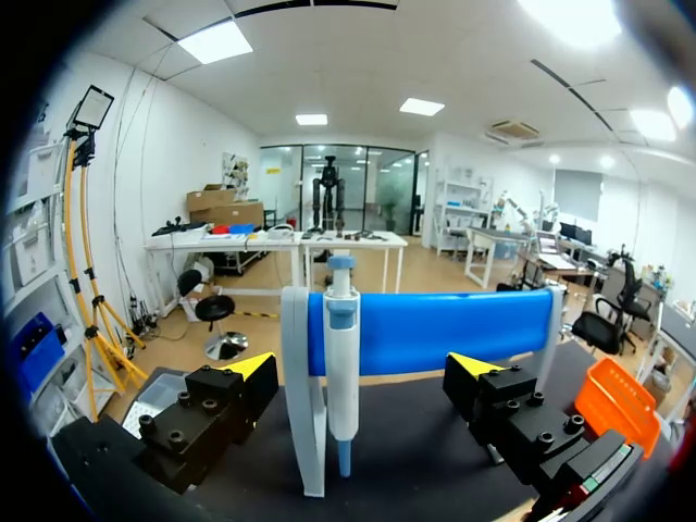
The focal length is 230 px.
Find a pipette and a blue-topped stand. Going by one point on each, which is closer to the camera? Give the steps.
Pipette: pixel (340, 359), depth ≈ 14.4 cm
Blue-topped stand: pixel (435, 326), depth ≈ 18.2 cm
Comparison: 14.4 < 18.2
Answer: pipette
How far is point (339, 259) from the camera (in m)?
0.15
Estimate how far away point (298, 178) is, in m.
5.23
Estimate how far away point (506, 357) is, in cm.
19.3
